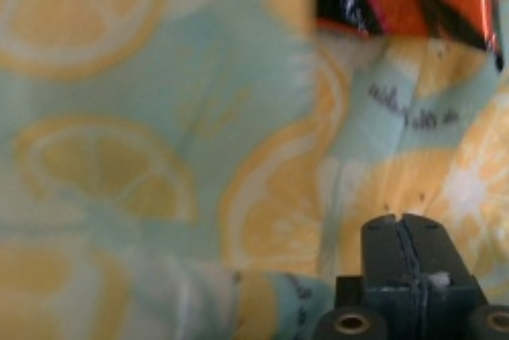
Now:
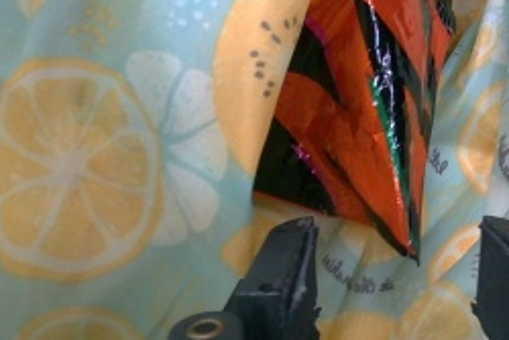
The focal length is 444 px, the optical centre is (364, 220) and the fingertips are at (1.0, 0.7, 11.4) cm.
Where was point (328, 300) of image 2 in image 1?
[384, 136]
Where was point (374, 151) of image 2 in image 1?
out of view
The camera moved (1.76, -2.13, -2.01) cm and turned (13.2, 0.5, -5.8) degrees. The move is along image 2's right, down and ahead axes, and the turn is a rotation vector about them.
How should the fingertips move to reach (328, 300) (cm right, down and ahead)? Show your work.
Match in image 1: (384, 136)
Lens distortion: small
With the camera's turn undone = (384, 136) rotated by (-13.2, -0.5, 5.8) degrees = (383, 241)
Shift in y = 241 - 300 = -59 px
Pixels from centre = 241 - 220 = 21 px
Depth = (focal length * move down - pixels from centre * move ahead) / shift = (444 * (-2.13) - 21 * (-2.01)) / (-59) = (-945.72 - (-42.21)) / (-59) = -903.51 / (-59) = 15.3 cm
Right of the camera = (x - centre x) * depth / focal length = (328 - 364) * 15.3 / 444 = -1.2 cm
Down from the camera = (y - centre y) * depth / focal length = (300 - 220) * 15.3 / 444 = 2.8 cm
Offset = (right, down, depth) - fingertips = (-1.2, 2.8, 15.3) - (1.0, 0.7, 11.4) = (-2.2, 2.1, 3.9) cm
If I closed now, would that point be between the fingertips? no
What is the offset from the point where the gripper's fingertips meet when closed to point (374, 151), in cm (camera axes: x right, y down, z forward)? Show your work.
Match in image 1: out of view, so can't triangulate
Depth ~ 12.1 cm
Right of the camera = (x - centre x) * depth / focal length = (374 - 364) * 12.1 / 444 = 0.3 cm
Down from the camera = (y - centre y) * depth / focal length = (151 - 220) * 12.1 / 444 = -1.9 cm
Offset = (right, down, depth) - fingertips = (0.3, -1.9, 12.1) - (1.0, 0.7, 11.4) = (-0.7, -2.6, 0.7) cm
If I closed now, would that point be between the fingertips? no
